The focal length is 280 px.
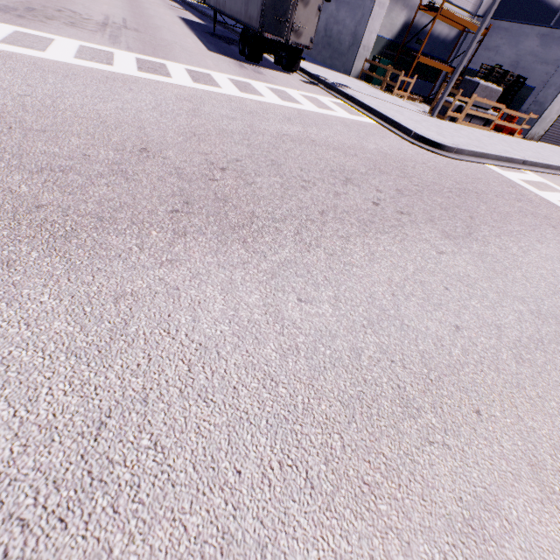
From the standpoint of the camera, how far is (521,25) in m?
16.7

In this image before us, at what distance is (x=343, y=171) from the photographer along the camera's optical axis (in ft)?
18.8

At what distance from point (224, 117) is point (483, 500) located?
7.30 meters

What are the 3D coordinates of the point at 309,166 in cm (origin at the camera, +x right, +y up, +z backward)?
(57, 220, -543)

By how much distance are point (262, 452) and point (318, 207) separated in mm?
3409

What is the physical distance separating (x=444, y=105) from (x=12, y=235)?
1730 cm

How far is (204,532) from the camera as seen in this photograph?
139cm

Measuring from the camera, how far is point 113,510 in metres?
1.37

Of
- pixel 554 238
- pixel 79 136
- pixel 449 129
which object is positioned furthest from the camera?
pixel 449 129

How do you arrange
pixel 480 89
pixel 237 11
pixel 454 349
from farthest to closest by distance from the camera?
pixel 237 11 > pixel 480 89 > pixel 454 349

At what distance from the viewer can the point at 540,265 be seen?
15.6ft

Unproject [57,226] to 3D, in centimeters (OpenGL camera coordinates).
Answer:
(-211, 51, -265)

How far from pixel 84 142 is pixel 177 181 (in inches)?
59.0

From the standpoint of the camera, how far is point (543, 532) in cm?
178

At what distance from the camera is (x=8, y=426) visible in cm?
150

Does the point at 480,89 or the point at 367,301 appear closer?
the point at 367,301

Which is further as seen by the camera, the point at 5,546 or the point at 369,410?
the point at 369,410

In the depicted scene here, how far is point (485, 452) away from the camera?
2066mm

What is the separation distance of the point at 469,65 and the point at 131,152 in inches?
993

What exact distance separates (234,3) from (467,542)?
71.1ft

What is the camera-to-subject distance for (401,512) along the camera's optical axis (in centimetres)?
166

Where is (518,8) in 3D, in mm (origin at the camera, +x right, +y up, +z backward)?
(16579, 18891, -19469)

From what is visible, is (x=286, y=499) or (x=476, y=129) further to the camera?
(x=476, y=129)
